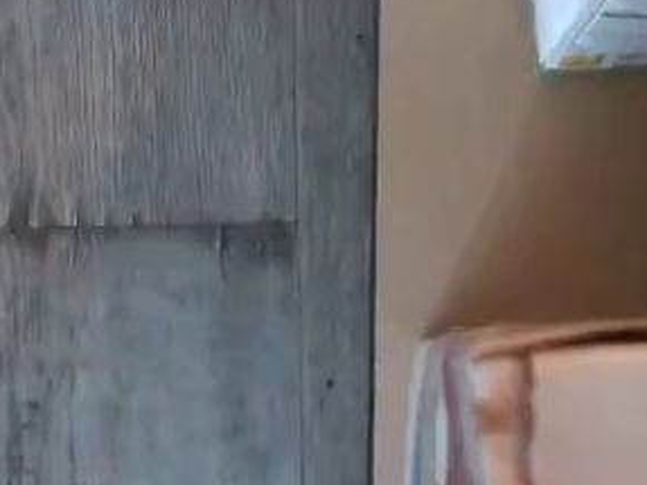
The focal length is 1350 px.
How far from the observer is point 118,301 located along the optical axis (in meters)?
0.393

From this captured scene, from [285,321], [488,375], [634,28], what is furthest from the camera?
[285,321]

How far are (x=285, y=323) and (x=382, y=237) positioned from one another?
0.083 m

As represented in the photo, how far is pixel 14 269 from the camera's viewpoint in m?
0.396

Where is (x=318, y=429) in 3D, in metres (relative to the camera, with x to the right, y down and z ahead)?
(-0.001, 0.053, 0.386)

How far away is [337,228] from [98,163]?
0.237ft

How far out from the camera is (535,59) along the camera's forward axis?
312 mm

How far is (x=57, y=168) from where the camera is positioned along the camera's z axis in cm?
39.8

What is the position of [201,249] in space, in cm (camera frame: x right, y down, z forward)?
(-3.5, 0.2, 39.3)

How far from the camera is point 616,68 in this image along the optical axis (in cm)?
31.0

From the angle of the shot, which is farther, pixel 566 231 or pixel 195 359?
pixel 195 359

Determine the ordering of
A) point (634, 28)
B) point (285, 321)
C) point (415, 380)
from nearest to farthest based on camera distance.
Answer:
point (634, 28) < point (415, 380) < point (285, 321)

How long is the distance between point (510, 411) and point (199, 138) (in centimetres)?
25.1

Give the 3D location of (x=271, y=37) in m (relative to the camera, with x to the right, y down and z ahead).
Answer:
(-0.015, -0.060, 0.397)

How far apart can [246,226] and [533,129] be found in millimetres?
110

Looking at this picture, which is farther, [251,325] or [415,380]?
[251,325]

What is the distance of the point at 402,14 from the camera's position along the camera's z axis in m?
0.317

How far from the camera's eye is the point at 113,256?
0.394 metres

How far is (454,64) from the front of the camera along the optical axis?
0.314 metres

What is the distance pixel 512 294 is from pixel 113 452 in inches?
5.48

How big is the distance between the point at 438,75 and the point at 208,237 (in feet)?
0.348

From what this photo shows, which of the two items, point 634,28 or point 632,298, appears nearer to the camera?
point 634,28

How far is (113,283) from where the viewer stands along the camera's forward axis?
0.394m
